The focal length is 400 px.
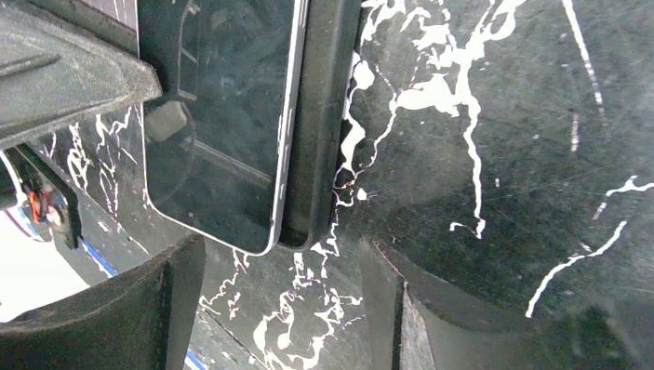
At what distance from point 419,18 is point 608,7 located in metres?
0.045

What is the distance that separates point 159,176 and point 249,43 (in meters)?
0.079

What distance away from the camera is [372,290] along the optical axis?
0.123m

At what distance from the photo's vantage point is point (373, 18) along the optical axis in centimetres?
12.6

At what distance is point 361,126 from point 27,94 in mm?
121

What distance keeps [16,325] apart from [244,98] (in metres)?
0.104

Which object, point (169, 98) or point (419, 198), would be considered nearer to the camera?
point (419, 198)

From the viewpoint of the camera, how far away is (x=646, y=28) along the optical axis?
9.3cm

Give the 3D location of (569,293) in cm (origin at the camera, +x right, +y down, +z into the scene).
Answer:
(7.1, 3.2, 12.2)

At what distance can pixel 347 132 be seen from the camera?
147 mm

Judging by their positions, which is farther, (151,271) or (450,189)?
(450,189)

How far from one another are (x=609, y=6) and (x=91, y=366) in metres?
0.129

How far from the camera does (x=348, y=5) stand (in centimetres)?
12.7

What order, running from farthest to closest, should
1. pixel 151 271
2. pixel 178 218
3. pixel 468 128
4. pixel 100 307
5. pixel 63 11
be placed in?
1. pixel 178 218
2. pixel 63 11
3. pixel 468 128
4. pixel 151 271
5. pixel 100 307

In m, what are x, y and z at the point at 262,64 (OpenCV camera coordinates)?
(-0.022, -0.041, 0.139)

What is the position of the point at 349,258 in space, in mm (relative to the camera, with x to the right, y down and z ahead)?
(9, 31, 168)

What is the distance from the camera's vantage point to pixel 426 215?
14.0 cm

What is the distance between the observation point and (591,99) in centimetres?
10.3

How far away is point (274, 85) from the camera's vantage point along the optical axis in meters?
0.140

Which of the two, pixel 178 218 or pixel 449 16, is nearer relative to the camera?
pixel 449 16

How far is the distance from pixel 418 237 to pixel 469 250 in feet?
0.058

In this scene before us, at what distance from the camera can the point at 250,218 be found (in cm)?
16.6

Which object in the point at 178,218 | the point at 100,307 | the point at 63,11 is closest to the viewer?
the point at 100,307
